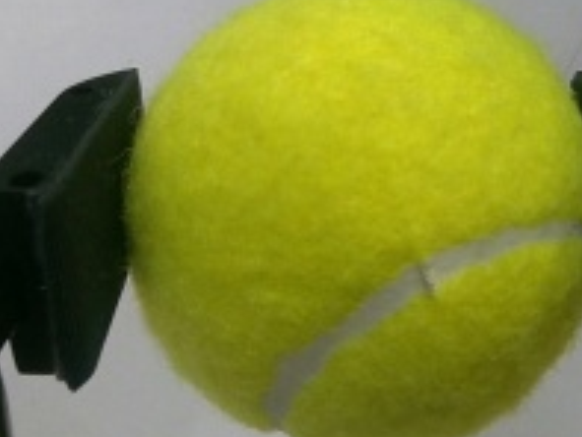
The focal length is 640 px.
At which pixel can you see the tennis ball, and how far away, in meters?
[358,208], 0.057 meters

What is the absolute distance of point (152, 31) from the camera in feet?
1.069

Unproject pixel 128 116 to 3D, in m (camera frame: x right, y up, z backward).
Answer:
(-0.024, 0.015, -0.094)

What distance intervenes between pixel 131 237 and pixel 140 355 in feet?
0.531

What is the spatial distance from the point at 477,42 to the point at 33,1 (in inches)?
12.74

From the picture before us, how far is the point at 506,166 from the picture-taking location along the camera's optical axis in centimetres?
6.0

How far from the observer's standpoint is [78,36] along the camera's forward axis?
12.59 inches

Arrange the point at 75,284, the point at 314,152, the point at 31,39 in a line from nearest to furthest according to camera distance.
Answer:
the point at 314,152 < the point at 75,284 < the point at 31,39

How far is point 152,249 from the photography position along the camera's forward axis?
0.071 meters

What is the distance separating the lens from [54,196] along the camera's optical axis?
0.072 m

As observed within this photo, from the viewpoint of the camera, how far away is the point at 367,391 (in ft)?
0.211

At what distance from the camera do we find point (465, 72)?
61 mm

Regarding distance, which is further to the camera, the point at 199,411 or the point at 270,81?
the point at 199,411

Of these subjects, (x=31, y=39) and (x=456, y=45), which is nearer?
(x=456, y=45)

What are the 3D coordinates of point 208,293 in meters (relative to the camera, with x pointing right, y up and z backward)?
(-0.008, -0.007, -0.064)

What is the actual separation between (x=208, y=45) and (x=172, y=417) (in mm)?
175

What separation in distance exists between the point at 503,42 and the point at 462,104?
0.012 metres

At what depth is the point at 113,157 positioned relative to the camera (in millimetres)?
88
